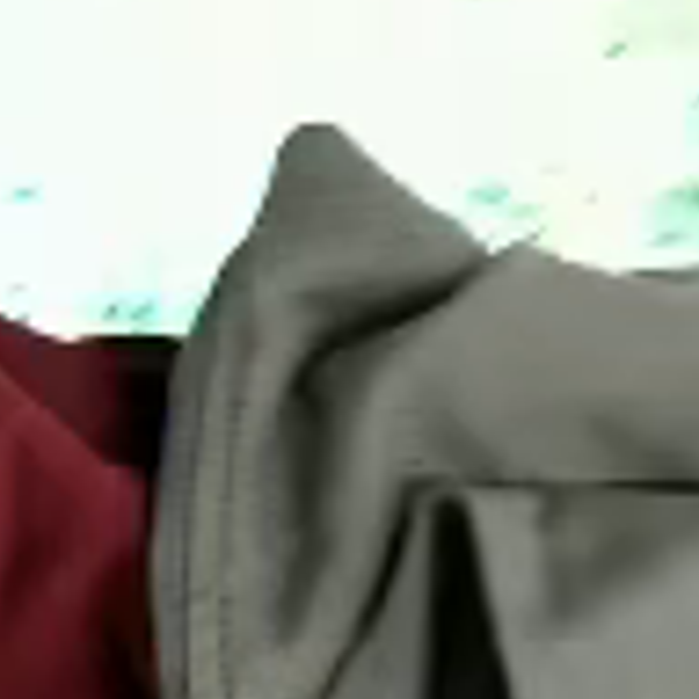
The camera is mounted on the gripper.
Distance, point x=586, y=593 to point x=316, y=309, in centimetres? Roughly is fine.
7 centimetres
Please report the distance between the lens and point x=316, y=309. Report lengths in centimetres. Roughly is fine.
28 centimetres
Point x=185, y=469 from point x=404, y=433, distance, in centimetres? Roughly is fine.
4 centimetres
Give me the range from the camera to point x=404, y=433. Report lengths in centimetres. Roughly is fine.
28 centimetres
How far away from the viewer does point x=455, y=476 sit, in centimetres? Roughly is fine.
29 centimetres
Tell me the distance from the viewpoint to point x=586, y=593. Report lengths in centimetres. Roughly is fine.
29 centimetres
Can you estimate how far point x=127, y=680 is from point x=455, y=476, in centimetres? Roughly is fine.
7 centimetres
